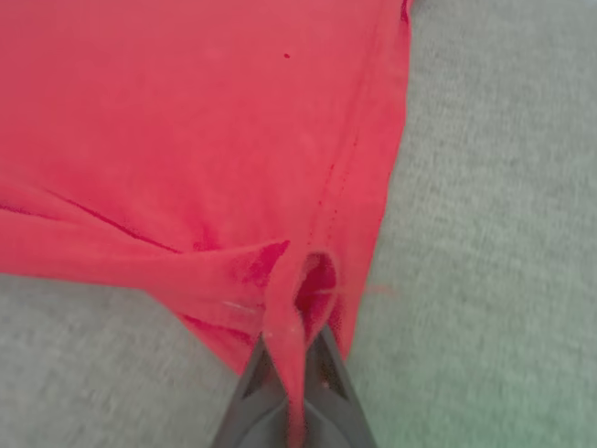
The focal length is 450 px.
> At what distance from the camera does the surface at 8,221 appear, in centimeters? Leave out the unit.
10.8
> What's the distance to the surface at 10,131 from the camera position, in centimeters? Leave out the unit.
12.8
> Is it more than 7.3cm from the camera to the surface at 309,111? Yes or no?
yes
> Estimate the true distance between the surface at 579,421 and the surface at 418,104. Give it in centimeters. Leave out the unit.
9.8
